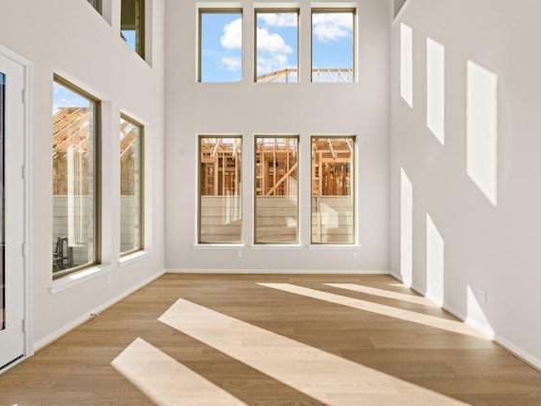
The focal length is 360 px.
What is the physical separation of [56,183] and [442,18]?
425 centimetres

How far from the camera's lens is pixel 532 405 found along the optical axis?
199cm

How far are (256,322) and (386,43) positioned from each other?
4811mm

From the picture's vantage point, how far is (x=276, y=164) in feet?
19.7

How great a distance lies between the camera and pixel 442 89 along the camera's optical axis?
3.82m

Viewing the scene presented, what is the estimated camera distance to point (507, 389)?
2.17 metres

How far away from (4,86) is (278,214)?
13.6 ft

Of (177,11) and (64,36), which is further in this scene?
(177,11)

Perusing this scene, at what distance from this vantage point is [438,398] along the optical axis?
2074 mm

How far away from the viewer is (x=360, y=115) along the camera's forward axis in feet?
18.8

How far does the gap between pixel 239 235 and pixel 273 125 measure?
6.22 ft

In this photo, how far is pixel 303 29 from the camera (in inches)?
231

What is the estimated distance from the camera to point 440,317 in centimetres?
355

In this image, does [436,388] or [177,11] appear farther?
[177,11]

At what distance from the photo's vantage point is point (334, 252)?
18.9ft

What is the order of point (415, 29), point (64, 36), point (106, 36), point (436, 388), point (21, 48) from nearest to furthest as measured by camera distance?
point (436, 388) → point (21, 48) → point (64, 36) → point (106, 36) → point (415, 29)

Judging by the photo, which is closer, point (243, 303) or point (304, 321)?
point (304, 321)

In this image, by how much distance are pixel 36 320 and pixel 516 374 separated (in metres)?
3.49

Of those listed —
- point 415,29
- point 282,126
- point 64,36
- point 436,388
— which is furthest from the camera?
point 282,126

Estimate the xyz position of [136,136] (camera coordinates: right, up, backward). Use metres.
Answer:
(-1.89, 0.94, -5.07)

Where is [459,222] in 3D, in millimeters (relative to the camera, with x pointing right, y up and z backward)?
(1870, -197, -3480)

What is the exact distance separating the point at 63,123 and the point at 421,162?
12.9 ft

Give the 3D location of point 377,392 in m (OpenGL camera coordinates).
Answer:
(0.66, -1.16, -2.16)
